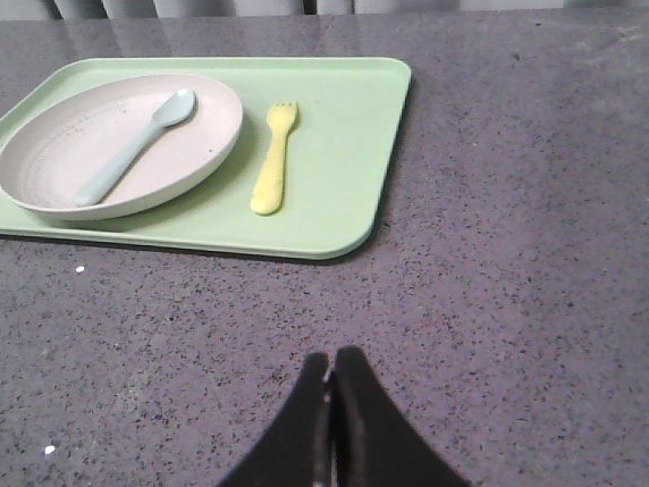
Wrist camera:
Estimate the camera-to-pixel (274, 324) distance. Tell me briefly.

The depth of pixel (274, 324) is 0.329 m.

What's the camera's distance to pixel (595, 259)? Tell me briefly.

Along the camera's viewing axis, pixel (595, 259) is 0.335 m out.

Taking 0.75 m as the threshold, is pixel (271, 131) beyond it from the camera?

No

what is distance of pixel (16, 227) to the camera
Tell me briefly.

Pixel (16, 227) lies at roughly 0.405 m from the camera.

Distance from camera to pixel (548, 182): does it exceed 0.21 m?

Yes

